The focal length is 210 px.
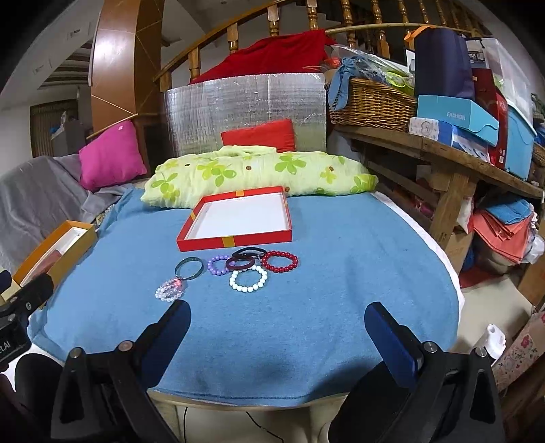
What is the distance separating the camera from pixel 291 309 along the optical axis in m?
0.31

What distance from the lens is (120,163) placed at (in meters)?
0.77

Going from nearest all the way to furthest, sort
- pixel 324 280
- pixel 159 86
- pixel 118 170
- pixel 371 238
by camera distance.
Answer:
pixel 324 280
pixel 371 238
pixel 118 170
pixel 159 86

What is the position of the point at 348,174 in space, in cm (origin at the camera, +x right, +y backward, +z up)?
(25.6, -68.6, 23.1)

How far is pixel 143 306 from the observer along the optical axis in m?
0.32

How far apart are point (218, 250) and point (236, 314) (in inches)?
7.12

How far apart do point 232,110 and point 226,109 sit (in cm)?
4.3

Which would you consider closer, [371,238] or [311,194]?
[371,238]

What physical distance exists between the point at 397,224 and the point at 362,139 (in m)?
0.52

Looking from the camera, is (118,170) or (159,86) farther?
(159,86)

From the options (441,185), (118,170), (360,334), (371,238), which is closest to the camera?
(360,334)

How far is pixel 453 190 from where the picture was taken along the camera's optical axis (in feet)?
1.62

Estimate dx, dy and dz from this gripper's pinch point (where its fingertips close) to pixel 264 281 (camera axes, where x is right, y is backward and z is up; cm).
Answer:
(-2.1, -22.5, -3.5)

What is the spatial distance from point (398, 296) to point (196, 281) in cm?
36.7

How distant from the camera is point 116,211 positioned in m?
0.68

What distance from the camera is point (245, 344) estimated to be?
26.8 cm

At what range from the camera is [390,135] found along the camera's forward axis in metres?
0.55

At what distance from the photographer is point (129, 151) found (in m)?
0.80

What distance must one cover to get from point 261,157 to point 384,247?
49.7cm

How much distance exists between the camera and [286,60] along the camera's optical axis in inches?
34.06

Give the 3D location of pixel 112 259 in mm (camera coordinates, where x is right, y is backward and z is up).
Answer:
(-443, -437, -52)

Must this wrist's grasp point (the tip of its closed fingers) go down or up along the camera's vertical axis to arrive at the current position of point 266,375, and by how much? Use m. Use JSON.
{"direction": "down", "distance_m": 0.144}

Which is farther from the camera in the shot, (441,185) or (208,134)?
(208,134)

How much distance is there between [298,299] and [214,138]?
1.16 m

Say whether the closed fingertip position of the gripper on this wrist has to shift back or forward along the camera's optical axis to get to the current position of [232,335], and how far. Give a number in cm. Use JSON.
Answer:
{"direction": "forward", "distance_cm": 14.9}

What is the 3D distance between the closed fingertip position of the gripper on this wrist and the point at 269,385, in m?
0.19

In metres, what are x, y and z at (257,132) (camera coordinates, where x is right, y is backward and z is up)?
(-0.107, -1.070, 0.613)
